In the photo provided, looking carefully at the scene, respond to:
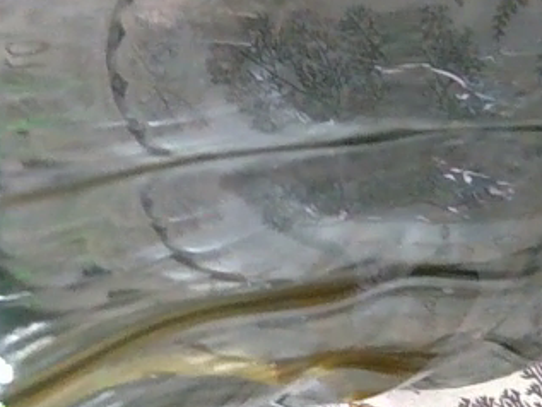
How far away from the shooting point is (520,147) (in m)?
0.076

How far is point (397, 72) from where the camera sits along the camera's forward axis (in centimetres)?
7.3

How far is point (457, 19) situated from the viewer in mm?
73

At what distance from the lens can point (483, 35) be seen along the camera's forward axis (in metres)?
0.073

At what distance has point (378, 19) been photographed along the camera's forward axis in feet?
0.236

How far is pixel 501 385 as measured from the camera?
119 millimetres

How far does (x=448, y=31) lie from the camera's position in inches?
2.88

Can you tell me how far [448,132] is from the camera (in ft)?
0.248

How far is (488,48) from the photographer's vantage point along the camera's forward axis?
7.4cm
